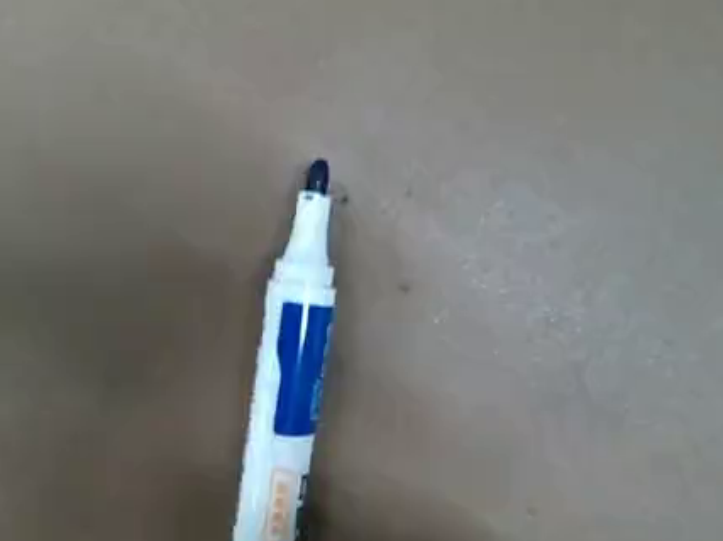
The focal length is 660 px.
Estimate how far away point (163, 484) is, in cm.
15.5
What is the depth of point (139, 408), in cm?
15.3
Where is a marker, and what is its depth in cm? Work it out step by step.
Location: (283, 435)
Endpoints: (243, 454), (311, 463)
Apparent span = √((311 − 243)² + (463 − 454)²) = 69 px
Actual span ≈ 1.5 cm
Depth = focal length × actual span / apparent span = 660 × 1.5 / 69 = 14.3 cm
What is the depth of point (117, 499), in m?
0.156
